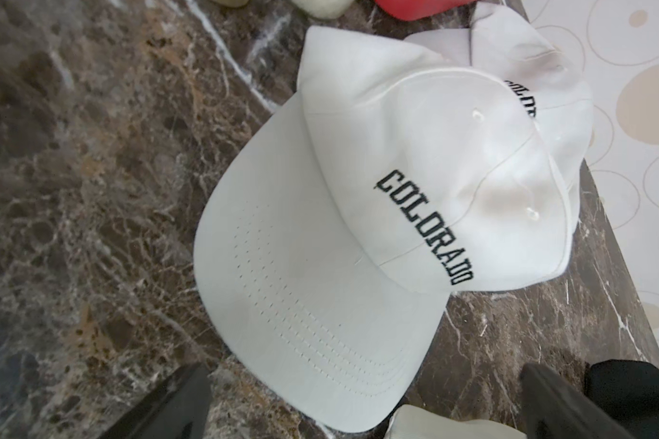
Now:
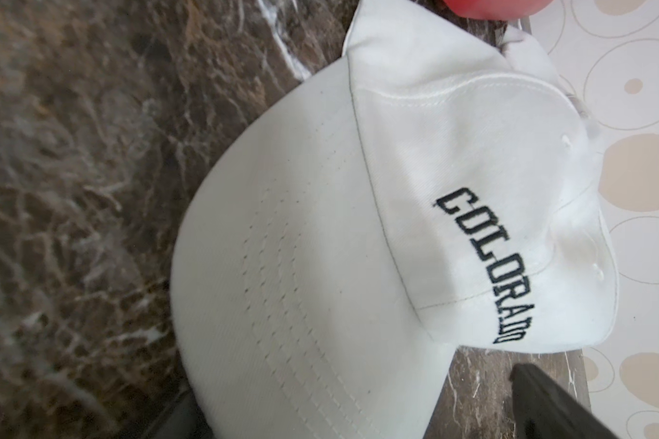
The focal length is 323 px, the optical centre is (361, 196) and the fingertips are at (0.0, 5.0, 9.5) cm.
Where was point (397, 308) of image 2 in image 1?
[361, 267]
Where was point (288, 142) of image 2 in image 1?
[258, 164]
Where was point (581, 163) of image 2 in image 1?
[508, 126]
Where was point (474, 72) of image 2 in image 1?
[401, 75]
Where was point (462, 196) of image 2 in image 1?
[394, 176]
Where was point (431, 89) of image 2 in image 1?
[368, 97]
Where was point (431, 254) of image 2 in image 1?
[374, 223]
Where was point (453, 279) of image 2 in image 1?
[393, 239]
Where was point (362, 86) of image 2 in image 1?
[309, 111]
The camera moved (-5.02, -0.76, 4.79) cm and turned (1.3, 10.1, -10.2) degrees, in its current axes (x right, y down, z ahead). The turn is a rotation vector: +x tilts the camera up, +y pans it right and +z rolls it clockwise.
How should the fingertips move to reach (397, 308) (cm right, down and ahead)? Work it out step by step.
In image 1: (361, 267)
Lens distortion: small
Corrected for the turn = (361, 267) rotated by (-1.3, -10.1, 10.2) degrees = (290, 270)
Parallax in x = 290 - 397 = -107 px
Pixels from centre = 290 - 361 = -71 px
Depth = (focal length * move right - pixels from centre * move ahead) / parallax = (323 * (-5.02) - (-71) * 4.79) / (-107) = (-1621.46 - (-340.09)) / (-107) = -1281.37 / (-107) = 12.0 cm
Right of the camera ≈ 1.3 cm
Down from the camera ≈ 3.9 cm
From the fingertips = (right, down, depth) - fingertips = (1.3, 3.9, 12.0) - (0.0, 5.0, 9.5) = (1.3, -1.1, 2.5) cm
If I closed now, would that point be between the fingertips? no
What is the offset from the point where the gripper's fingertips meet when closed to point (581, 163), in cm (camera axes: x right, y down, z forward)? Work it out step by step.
In image 1: (508, 126)
Lens distortion: small
Corrected for the turn = (508, 126) rotated by (-1.3, -10.1, 10.2) degrees = (452, 158)
Parallax in x = 452 - 581 = -129 px
Pixels from centre = 452 - 361 = 91 px
Depth = (focal length * move right - pixels from centre * move ahead) / parallax = (323 * (-5.02) - 91 * 4.79) / (-129) = (-1621.46 - 435.89) / (-129) = -2057.35 / (-129) = 15.9 cm
Right of the camera = (x - centre x) * depth / focal length = (581 - 361) * 15.9 / 323 = 10.8 cm
Down from the camera = (y - centre y) * depth / focal length = (163 - 196) * 15.9 / 323 = -1.6 cm
From the fingertips = (right, down, depth) - fingertips = (10.8, -1.6, 15.9) - (0.0, 5.0, 9.5) = (10.8, -6.6, 6.4) cm
If I closed now, would that point be between the fingertips? no
